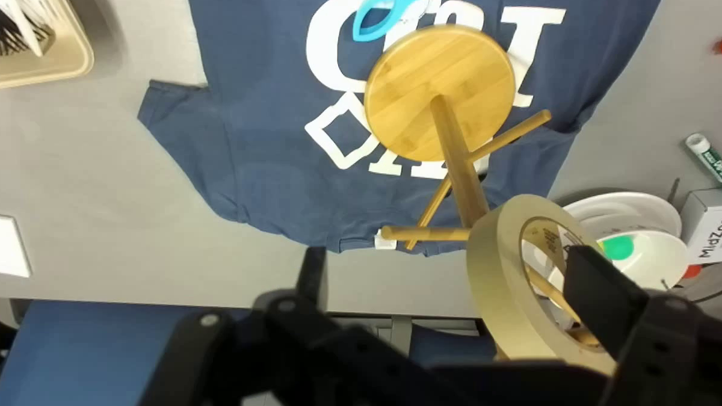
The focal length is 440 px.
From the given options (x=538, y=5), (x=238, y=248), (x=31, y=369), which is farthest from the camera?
(x=31, y=369)

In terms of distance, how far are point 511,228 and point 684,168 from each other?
0.45 m

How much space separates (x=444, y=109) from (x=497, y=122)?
7.6cm

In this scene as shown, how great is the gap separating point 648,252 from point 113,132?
2.254 feet

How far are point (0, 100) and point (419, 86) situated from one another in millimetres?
464

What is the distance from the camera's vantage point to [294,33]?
0.44 metres

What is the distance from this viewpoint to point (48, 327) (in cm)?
89.6

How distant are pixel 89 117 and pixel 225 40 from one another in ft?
0.64

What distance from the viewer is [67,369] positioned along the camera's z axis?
0.87 meters

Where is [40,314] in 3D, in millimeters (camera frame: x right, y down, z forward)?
(-657, 230, 904)

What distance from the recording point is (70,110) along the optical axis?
0.50 metres

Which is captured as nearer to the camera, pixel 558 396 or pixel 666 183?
pixel 558 396

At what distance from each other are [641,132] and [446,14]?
0.935ft

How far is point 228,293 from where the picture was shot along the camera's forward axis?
2.392ft

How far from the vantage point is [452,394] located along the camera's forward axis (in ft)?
0.25

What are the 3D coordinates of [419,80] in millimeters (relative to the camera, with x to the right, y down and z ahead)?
(62, -129, 466)

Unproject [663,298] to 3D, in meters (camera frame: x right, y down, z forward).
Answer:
(0.081, 0.026, 0.118)

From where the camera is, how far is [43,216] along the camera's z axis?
1.998 feet

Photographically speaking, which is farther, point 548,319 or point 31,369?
point 31,369

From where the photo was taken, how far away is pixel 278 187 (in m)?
0.58

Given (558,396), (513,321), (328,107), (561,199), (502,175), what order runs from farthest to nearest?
(561,199)
(502,175)
(328,107)
(513,321)
(558,396)

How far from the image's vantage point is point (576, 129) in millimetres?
495

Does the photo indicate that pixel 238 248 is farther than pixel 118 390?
No
